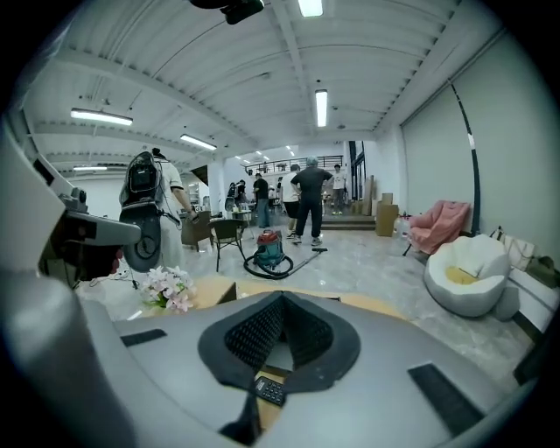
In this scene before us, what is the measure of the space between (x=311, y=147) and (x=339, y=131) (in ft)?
6.421

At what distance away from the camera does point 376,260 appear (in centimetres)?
161.1

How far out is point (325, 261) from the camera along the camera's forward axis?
1.778m

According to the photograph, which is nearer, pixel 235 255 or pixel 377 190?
pixel 235 255

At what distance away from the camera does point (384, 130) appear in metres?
2.441

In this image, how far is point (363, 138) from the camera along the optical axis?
3135 mm

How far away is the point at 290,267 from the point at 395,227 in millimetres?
2385

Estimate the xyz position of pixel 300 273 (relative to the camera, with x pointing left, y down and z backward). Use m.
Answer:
(-0.222, 0.567, -1.514)

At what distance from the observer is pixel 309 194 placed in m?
2.261

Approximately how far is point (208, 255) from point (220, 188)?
11.418 ft

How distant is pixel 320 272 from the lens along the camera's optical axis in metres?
1.503

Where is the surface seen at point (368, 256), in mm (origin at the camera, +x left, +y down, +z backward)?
(-1300, 465, -1748)

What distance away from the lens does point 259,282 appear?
137.9 cm

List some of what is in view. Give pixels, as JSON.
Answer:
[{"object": "remote", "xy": [269, 390]}]

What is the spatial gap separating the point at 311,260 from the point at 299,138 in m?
3.657

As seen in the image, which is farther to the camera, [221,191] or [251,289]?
[221,191]

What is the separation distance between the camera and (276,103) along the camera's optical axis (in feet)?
7.040

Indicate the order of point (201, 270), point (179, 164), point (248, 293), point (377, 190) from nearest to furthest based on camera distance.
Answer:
point (248, 293), point (201, 270), point (377, 190), point (179, 164)
